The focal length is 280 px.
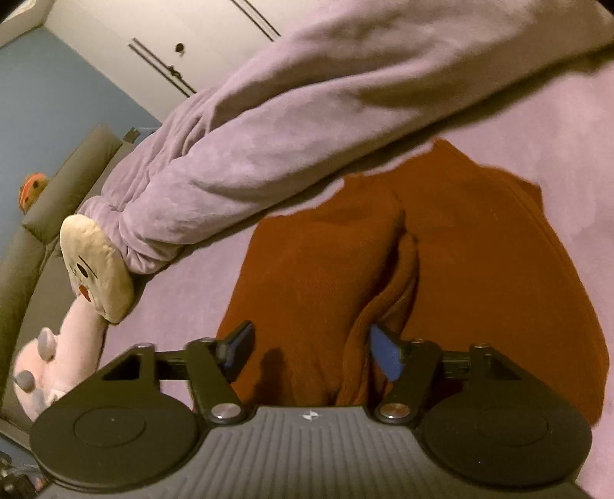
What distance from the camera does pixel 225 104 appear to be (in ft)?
1.244

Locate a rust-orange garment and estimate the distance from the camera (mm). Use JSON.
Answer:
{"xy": [480, 269], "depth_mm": 156}

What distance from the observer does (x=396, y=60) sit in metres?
0.221

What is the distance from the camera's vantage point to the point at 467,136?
0.233 metres

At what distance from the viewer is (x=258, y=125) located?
0.334 meters

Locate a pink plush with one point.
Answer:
[50,357]

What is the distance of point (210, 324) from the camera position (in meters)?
0.352

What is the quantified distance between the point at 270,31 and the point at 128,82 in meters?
1.272

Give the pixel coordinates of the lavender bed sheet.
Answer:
[568,115]

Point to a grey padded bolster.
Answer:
[65,184]

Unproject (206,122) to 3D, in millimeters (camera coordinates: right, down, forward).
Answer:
(-183, -240, 447)

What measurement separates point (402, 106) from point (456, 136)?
0.062 m

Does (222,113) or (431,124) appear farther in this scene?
(222,113)

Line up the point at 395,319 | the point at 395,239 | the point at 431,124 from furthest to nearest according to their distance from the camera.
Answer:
1. the point at 431,124
2. the point at 395,239
3. the point at 395,319

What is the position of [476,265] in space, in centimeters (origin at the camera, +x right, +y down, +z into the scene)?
(10.5, 0.5, 15.8)

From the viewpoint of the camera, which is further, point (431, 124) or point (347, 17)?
point (431, 124)

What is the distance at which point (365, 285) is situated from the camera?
0.166 meters

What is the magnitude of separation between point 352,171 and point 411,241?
6.14 inches

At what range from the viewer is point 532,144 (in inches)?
7.03

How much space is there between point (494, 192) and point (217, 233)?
419 millimetres

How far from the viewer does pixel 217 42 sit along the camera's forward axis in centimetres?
155.0
